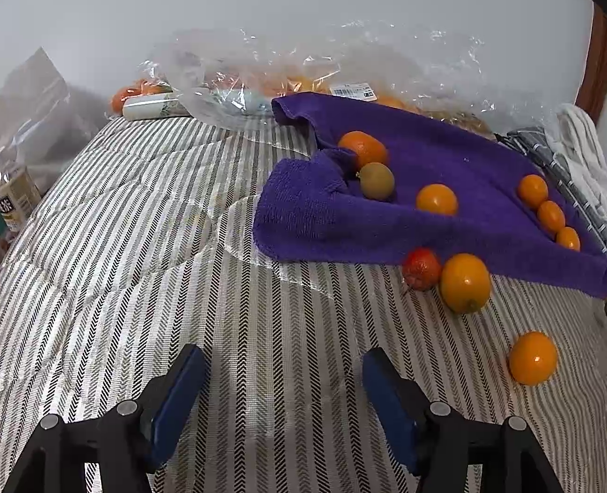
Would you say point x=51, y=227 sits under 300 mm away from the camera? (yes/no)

Yes

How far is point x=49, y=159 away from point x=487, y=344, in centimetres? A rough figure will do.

roughly 54 cm

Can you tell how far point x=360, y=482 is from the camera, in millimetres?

It's about 82 mm away.

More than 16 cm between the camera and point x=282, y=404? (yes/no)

No

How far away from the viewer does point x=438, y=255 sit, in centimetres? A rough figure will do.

The depth is 16 cm.

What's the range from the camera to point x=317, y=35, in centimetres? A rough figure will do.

34 cm.

